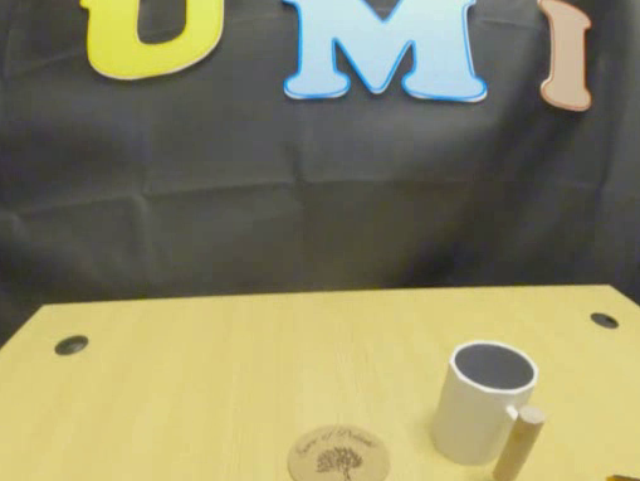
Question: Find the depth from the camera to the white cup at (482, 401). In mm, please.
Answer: The white cup at (482, 401) sits about 288 millimeters away.

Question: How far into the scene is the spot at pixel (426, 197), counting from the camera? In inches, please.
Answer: 32.0 inches, roughly.

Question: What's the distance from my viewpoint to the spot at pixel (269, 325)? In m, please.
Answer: About 0.580 meters.

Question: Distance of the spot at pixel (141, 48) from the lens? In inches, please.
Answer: Looks like 28.2 inches.

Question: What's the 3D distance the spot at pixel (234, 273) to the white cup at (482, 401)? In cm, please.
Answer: About 64.8 centimeters apart.

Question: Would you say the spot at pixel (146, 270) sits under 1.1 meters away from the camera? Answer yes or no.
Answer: Yes

